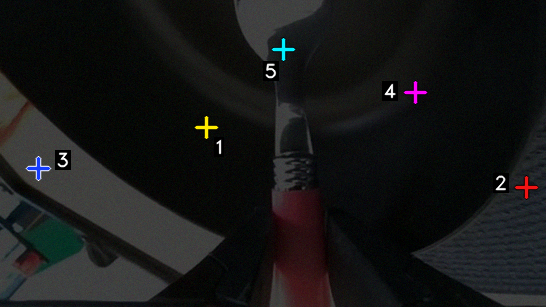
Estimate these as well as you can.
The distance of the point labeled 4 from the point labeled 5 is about 49 mm.
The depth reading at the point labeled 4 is 124 mm.
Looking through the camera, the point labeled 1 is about 168 mm away.
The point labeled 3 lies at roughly 483 mm from the camera.
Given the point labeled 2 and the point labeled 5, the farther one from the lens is the point labeled 2.
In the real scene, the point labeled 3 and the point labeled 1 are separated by 417 mm, point to point.
